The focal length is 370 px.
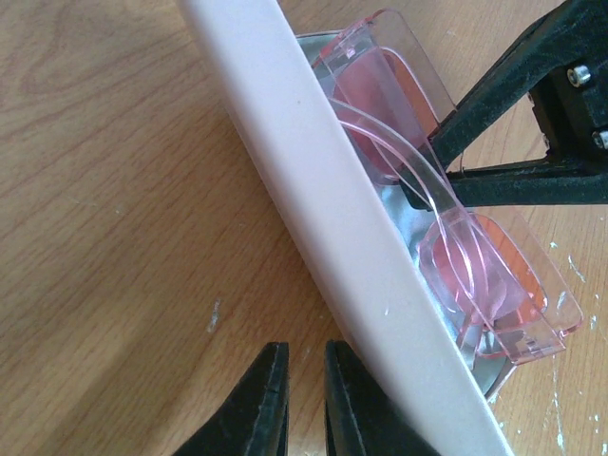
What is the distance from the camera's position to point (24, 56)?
0.363 ft

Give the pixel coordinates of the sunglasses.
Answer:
(476, 275)

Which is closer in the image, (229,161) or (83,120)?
(83,120)

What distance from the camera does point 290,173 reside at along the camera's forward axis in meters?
0.072

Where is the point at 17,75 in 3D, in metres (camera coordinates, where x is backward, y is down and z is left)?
(-0.109, -0.045, 0.084)

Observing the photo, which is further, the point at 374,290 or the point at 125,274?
the point at 125,274

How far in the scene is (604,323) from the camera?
0.232m

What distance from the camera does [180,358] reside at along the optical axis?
11.2 centimetres

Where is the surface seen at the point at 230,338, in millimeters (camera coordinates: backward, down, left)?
(-120, 35, 23)

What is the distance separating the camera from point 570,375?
0.664 ft

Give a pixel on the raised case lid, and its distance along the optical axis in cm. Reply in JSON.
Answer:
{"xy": [313, 181], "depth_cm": 7.2}

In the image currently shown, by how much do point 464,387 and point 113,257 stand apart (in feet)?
0.320

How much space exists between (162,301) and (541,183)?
130 millimetres

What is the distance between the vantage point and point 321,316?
0.453 ft

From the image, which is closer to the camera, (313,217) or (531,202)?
(313,217)

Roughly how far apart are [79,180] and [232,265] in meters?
0.053

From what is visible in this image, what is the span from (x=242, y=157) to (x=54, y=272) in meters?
0.071

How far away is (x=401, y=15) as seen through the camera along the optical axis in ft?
0.680

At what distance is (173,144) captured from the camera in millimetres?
127
